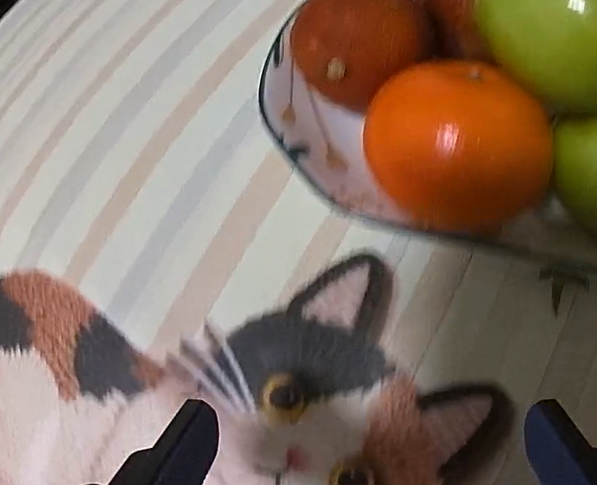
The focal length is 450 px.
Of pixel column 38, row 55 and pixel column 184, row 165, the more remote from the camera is pixel column 38, row 55.
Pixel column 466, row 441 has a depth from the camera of 135 mm.
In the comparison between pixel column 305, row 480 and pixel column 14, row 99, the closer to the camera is pixel column 305, row 480.
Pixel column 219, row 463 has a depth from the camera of 148 mm.
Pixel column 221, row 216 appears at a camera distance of 186 mm.
